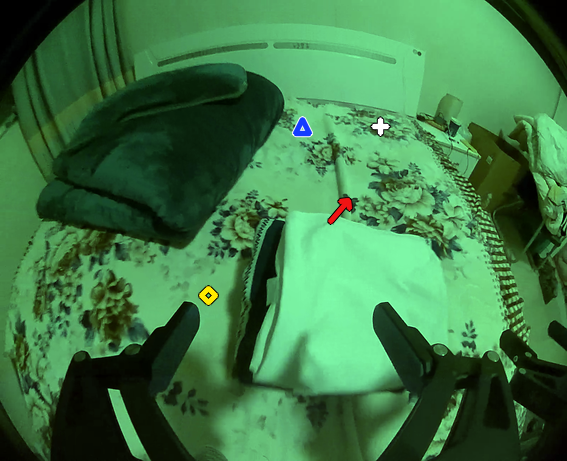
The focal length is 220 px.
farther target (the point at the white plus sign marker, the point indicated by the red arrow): The point at the white plus sign marker
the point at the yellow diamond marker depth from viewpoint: 364 mm
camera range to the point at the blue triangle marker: 757 mm
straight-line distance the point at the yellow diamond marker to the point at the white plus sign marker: 969 mm
